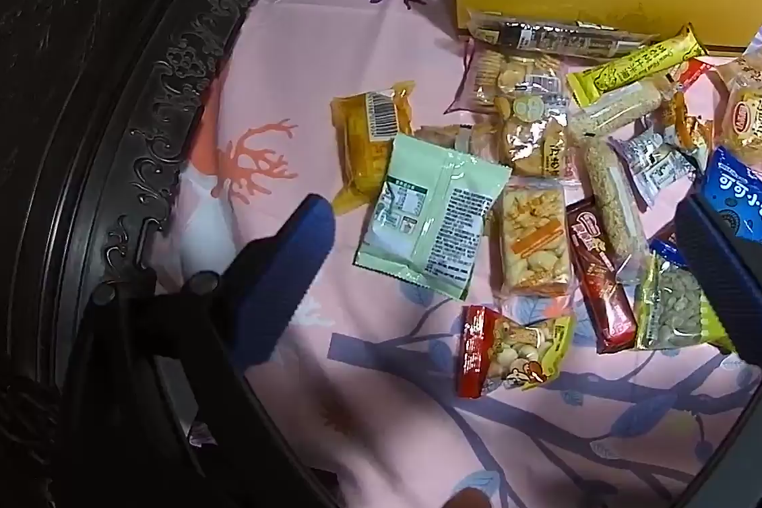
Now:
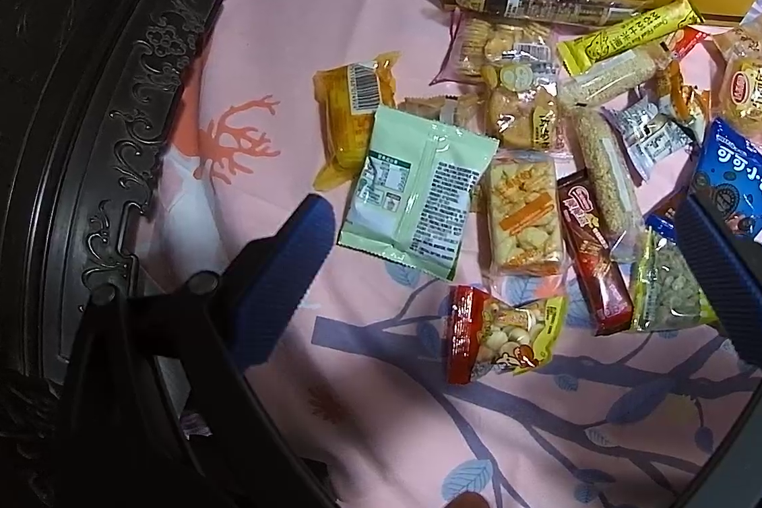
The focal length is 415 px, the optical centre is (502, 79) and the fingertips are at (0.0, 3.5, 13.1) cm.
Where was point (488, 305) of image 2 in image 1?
[499, 323]
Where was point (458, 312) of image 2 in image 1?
[470, 330]
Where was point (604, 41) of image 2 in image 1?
[611, 73]
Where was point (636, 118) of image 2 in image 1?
[642, 148]
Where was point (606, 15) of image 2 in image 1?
[614, 48]
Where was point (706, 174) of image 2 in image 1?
[708, 200]
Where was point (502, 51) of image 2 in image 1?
[515, 83]
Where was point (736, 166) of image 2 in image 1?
[736, 192]
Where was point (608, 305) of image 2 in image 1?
[613, 325]
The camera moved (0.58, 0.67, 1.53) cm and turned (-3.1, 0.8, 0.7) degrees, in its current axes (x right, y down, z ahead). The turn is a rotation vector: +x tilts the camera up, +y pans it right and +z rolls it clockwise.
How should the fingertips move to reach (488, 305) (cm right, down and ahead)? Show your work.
Same point in image 1: (499, 323)
Lens distortion: too large to triangulate
Estimated depth ≈ 24.6 cm
Right of the camera ≈ -0.9 cm
Down from the camera ≈ 15.0 cm
From the fingertips = (right, down, depth) − fingertips = (-0.9, 15.0, 24.6) − (0.0, 3.5, 13.1) = (-0.9, 11.5, 11.5) cm
Between the fingers? no
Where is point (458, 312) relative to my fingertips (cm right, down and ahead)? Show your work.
Same point in image 1: (470, 330)
Lens distortion: too large to triangulate
Estimated depth ≈ 24.4 cm
Right of the camera ≈ -2.9 cm
Down from the camera ≈ 15.5 cm
From the fingertips = (right, down, depth) − fingertips = (-2.9, 15.5, 24.4) − (0.0, 3.5, 13.1) = (-2.9, 12.0, 11.3) cm
Between the fingers? no
